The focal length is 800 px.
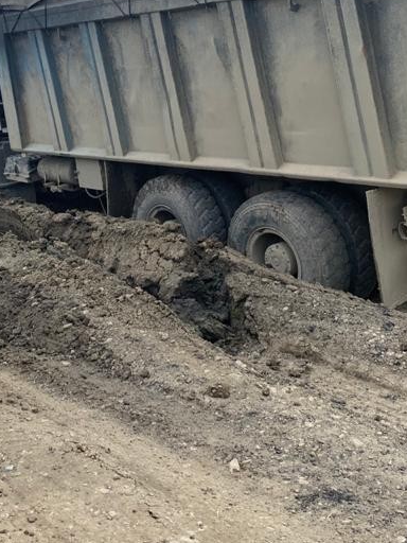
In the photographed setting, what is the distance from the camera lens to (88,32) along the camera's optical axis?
7.21 meters

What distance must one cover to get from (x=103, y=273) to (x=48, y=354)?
1.06m

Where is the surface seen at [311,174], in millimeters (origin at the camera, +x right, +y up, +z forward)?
(773, 705, 5844)

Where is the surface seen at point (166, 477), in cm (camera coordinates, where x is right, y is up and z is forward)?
(-18, -96, 390)

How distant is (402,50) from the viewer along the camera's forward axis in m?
5.05

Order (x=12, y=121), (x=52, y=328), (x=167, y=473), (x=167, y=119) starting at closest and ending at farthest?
(x=167, y=473) < (x=52, y=328) < (x=167, y=119) < (x=12, y=121)

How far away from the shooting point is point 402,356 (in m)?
4.91

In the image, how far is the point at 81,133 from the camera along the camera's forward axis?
7.97 m

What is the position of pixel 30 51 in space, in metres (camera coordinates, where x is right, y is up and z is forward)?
(-1.82, 2.31, 8.16)

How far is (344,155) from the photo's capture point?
5624mm

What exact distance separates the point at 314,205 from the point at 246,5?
1559mm

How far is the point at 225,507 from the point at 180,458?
1.64ft

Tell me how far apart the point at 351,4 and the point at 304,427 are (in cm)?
268

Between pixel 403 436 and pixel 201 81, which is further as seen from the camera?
pixel 201 81

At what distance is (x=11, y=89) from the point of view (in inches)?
340

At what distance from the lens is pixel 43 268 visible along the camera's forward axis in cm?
643

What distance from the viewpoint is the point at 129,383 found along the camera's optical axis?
491 cm

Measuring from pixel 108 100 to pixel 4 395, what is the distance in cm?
337

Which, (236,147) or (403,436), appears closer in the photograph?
(403,436)

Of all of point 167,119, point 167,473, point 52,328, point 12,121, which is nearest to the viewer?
point 167,473

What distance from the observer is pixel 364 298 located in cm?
617

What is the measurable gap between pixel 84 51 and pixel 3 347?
317cm

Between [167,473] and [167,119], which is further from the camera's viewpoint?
[167,119]
